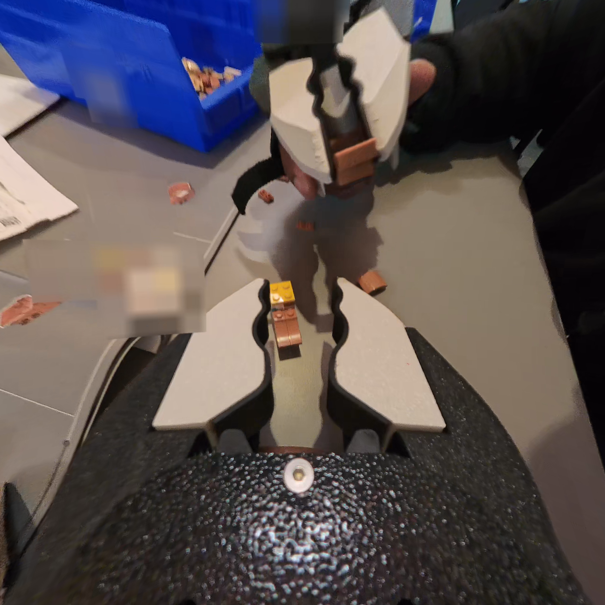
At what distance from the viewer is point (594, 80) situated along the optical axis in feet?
0.761

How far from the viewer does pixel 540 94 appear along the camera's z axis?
0.279 metres

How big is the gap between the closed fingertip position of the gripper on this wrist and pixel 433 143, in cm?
28.1

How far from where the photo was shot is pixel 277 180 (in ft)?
0.899

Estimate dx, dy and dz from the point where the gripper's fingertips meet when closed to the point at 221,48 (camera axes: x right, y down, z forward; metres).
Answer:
(-0.116, -0.355, 0.223)

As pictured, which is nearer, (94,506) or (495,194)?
(94,506)

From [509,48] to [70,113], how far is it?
1.633ft

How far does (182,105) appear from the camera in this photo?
0.243 meters

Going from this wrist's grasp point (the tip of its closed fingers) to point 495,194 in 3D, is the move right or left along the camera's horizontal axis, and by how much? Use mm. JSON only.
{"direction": "right", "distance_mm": 219}

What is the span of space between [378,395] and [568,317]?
24.9 centimetres

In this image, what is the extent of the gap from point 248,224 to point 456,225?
210 mm

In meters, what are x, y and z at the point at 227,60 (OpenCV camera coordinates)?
(-0.111, -0.357, 0.375)

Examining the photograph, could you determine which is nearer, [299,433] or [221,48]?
[299,433]

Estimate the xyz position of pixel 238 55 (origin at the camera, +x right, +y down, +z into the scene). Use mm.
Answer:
(-91, -354, 364)

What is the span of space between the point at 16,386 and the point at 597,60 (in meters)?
0.502

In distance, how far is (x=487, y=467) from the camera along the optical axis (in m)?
0.054

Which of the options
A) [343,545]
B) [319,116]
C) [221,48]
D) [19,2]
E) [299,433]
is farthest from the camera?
[221,48]

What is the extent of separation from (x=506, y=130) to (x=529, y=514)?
424 mm

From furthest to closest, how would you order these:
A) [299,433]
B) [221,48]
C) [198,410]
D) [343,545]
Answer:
[221,48]
[299,433]
[198,410]
[343,545]

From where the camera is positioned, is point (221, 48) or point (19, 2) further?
point (221, 48)

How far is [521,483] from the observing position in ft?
0.169

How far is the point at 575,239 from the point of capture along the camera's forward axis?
0.721 feet

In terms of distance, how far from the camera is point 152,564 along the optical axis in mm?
39

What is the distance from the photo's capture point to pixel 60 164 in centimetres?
26.3

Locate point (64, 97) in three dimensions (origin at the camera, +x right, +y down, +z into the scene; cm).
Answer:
(-30.4, -26.1, 32.3)

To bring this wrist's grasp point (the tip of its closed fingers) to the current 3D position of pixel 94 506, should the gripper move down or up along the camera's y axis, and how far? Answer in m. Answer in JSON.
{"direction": "down", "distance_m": 0.049}

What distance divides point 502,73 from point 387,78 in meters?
0.275
